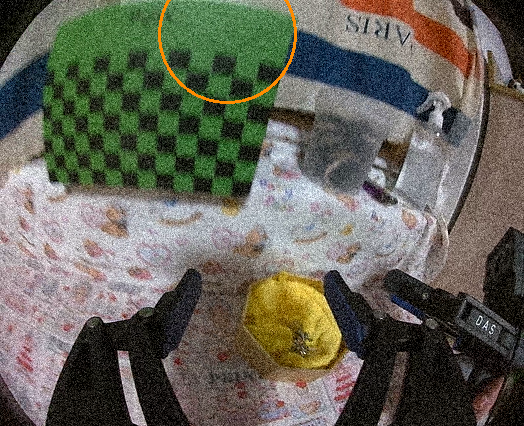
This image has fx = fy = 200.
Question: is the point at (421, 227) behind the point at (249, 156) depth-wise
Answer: yes

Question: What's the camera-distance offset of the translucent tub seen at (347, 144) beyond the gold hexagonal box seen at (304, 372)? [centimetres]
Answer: 4.9 cm

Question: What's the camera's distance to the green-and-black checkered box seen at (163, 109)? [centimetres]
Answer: 9.4 cm

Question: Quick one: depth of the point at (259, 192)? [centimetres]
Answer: 16.5 cm

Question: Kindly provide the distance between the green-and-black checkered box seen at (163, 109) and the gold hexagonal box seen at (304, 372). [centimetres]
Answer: 21.7 cm

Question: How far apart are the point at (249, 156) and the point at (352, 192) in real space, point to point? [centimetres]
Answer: 14.2 cm

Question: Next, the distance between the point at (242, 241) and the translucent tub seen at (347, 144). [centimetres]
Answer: 14.1 cm

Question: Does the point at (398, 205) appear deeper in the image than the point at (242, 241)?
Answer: yes

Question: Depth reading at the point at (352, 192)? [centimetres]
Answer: 21.0 cm

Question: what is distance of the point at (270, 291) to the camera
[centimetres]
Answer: 20.3 cm

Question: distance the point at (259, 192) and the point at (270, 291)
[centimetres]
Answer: 10.6 cm

